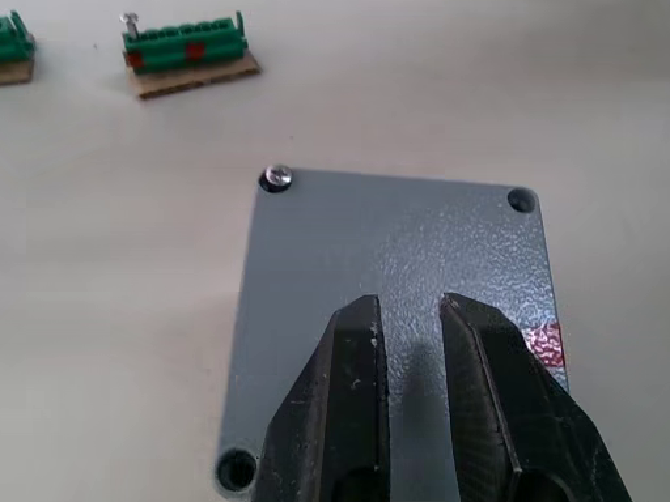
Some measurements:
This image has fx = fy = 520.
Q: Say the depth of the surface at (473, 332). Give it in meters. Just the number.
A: 0.077
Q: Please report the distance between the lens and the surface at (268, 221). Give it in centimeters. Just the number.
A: 12.1
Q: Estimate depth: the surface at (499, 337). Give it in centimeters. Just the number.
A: 7.5
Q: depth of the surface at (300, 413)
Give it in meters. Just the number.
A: 0.069
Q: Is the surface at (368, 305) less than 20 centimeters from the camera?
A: Yes.
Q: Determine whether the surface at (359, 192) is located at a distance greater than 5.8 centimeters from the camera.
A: Yes.
